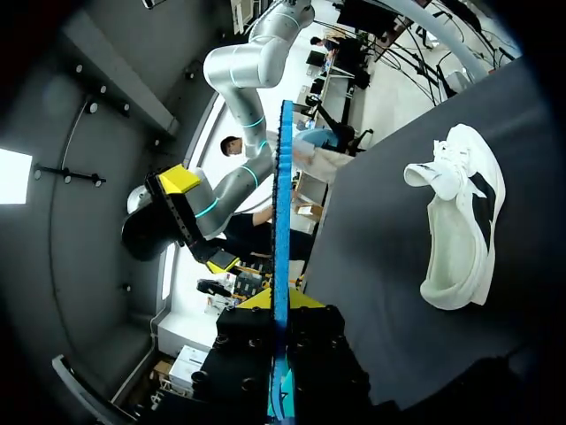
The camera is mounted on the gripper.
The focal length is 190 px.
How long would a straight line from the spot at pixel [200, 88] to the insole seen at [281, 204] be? roughly 392 centimeters
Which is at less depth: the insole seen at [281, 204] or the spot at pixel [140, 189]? the insole seen at [281, 204]
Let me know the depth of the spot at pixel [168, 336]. roughly 256 centimeters
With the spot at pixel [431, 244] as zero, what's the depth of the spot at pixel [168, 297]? roughly 286 centimeters
